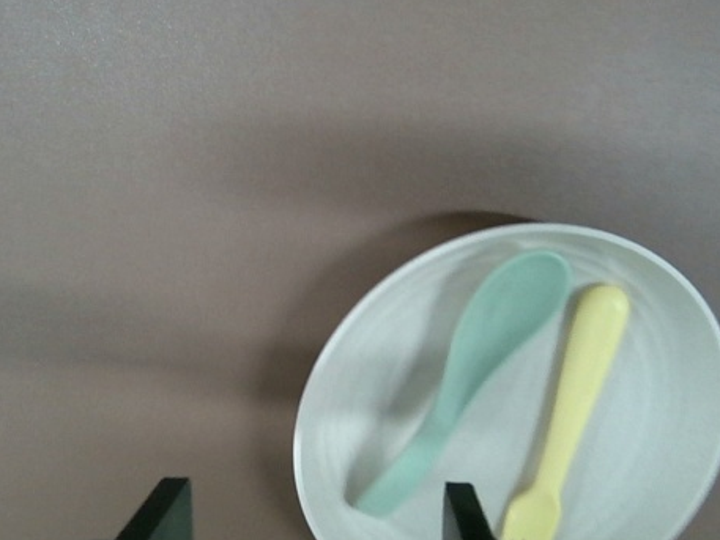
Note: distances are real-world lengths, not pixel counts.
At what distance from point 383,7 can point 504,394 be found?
176 mm

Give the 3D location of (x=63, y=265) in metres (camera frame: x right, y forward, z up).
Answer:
(-0.120, 0.245, 0.002)

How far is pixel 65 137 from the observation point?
23.4cm

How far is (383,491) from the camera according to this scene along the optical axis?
0.918 feet

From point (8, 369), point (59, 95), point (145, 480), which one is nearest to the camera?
point (59, 95)

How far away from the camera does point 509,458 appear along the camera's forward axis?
0.964 feet

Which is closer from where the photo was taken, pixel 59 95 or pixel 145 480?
pixel 59 95

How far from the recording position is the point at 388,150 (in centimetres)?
25.1

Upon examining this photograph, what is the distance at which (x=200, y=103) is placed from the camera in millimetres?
237

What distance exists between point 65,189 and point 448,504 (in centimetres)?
18.8

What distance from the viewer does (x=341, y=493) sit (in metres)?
0.28

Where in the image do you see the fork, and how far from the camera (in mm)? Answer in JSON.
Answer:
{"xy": [574, 394], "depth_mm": 280}

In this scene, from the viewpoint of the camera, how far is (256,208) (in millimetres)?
250

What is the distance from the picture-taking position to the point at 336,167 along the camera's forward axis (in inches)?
9.83

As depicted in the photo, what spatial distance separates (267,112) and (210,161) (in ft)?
0.10

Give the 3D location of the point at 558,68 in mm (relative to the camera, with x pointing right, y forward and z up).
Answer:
(80, 251, 82)

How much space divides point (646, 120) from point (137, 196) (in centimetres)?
21.3

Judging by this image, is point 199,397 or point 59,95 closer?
point 59,95
